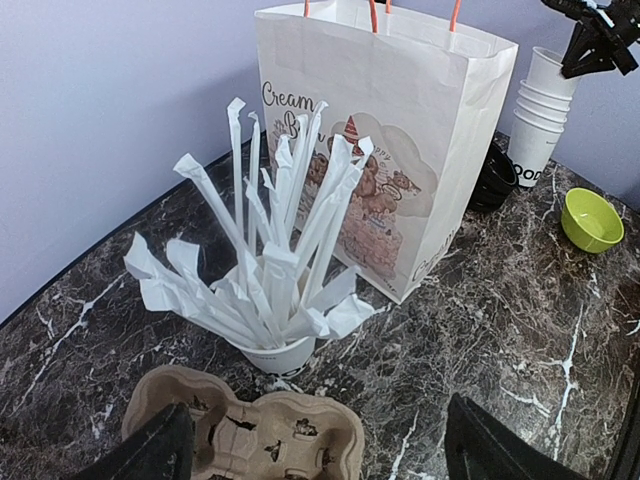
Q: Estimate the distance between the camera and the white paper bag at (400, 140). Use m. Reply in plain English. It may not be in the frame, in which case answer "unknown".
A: Roughly 0.245 metres from the viewpoint.
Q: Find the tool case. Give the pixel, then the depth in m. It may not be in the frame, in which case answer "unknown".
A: unknown
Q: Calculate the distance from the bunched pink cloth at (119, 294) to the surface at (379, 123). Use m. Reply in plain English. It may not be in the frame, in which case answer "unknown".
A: unknown
